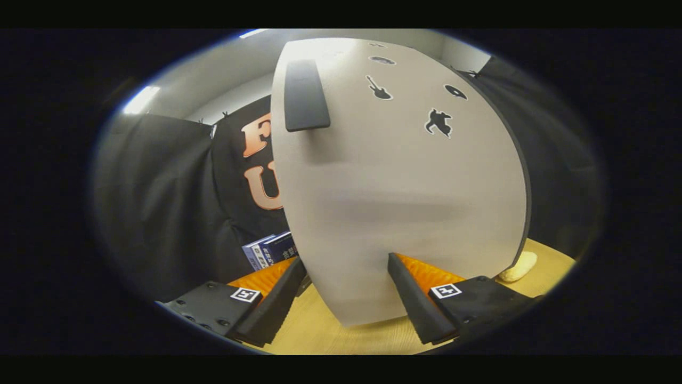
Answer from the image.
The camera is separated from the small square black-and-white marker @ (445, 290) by 71 millimetres.
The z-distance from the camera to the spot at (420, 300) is 76 millimetres.
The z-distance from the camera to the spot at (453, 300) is 61 millimetres.
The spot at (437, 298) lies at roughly 68 millimetres from the camera.
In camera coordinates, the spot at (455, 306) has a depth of 55 millimetres.
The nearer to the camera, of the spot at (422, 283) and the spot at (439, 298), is the spot at (439, 298).
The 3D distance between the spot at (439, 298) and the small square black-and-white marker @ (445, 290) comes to 8 millimetres.
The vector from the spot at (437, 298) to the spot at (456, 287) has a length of 15 millimetres.
